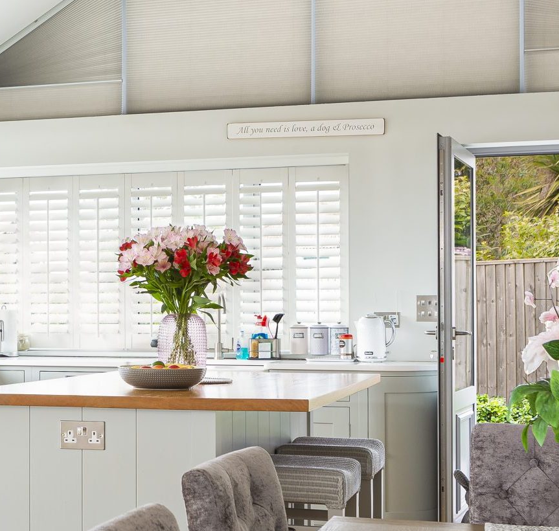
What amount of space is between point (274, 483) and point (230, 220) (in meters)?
4.03

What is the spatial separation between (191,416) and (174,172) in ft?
10.6

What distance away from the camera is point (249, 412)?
337 cm

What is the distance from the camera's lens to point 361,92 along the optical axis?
19.4 ft

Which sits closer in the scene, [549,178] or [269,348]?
[269,348]

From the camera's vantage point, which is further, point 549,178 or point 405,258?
point 549,178

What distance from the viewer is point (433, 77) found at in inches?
229

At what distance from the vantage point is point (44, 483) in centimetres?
321

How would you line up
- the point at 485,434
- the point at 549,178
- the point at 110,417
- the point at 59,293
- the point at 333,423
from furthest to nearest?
the point at 549,178, the point at 59,293, the point at 333,423, the point at 110,417, the point at 485,434

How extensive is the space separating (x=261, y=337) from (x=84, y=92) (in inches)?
76.6

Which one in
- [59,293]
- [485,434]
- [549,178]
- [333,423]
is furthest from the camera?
[549,178]

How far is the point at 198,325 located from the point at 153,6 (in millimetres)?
3257

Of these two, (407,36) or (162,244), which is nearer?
(162,244)

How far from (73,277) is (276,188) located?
1394 mm

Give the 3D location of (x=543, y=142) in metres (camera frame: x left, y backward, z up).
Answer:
(-1.43, -5.53, 0.67)

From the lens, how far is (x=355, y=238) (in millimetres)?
5786

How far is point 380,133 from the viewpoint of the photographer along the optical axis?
5.70 m

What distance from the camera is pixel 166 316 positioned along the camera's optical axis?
3652 millimetres

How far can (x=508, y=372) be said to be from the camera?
8.22 metres

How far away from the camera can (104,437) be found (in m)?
3.16

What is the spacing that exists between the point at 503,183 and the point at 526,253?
720mm

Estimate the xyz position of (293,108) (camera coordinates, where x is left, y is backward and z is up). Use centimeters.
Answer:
(-8, -587, 90)

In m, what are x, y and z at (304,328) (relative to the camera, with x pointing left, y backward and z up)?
(-0.14, -5.77, -0.36)
